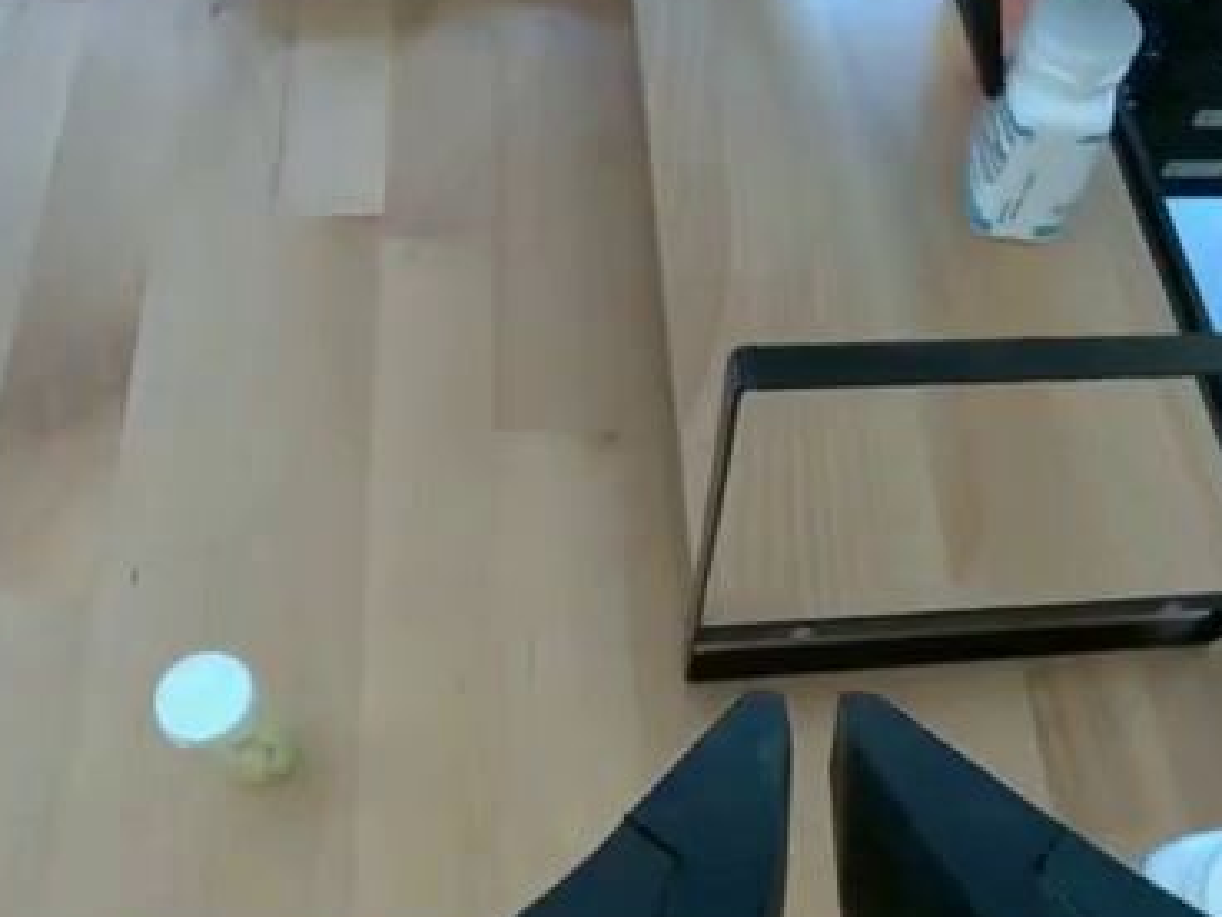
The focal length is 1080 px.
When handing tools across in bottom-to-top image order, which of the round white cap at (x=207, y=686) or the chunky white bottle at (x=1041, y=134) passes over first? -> the round white cap
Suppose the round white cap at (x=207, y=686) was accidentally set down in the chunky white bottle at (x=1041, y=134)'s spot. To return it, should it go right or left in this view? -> left
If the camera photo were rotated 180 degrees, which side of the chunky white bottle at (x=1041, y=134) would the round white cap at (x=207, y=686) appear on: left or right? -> right
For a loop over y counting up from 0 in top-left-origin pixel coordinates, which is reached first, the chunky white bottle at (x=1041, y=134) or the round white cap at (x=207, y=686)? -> the chunky white bottle
